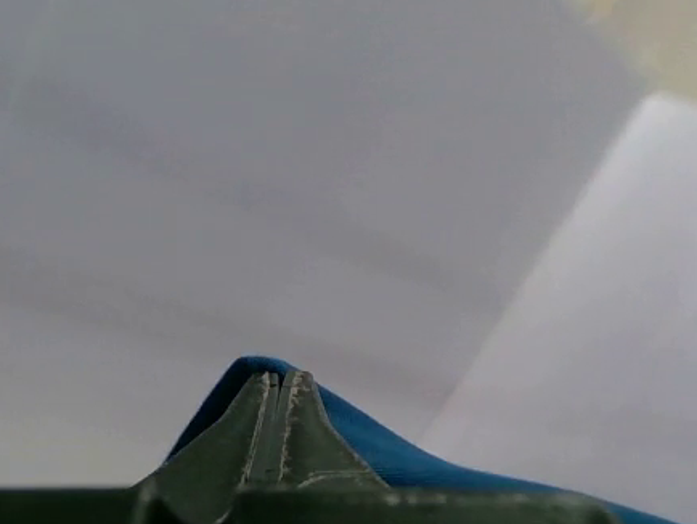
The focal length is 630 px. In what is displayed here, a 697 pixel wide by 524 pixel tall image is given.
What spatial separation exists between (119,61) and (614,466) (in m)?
0.82

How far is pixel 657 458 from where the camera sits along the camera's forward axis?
854 mm

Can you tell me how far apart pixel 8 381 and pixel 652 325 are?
0.86m

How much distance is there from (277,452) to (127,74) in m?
0.63

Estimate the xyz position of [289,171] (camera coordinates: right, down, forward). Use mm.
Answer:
(-73, -111, 787)

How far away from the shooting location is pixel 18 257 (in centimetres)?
66.1

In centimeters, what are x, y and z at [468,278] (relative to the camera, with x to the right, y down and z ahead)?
(19.1, 2.9, 103.1)

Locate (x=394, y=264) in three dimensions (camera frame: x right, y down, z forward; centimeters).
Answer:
(6.6, 0.5, 94.0)

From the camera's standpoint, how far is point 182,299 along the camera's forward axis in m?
0.79

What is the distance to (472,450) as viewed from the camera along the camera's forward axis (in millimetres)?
1064

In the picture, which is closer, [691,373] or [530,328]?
[691,373]

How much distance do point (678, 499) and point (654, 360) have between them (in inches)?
7.40

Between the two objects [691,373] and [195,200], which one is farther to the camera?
[691,373]

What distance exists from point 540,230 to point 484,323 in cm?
18.1

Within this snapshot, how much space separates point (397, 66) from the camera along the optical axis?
797mm

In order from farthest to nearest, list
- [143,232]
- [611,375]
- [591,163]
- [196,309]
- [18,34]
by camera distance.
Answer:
1. [591,163]
2. [611,375]
3. [196,309]
4. [143,232]
5. [18,34]

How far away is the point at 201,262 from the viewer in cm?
77.9

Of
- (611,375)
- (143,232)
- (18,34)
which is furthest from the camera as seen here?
(611,375)

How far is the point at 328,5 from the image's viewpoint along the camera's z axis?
0.72 meters

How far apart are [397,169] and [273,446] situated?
0.79m

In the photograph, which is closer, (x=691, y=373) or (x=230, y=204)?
(x=230, y=204)

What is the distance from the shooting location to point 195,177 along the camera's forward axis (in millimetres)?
728

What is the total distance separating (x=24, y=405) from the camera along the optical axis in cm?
73.2
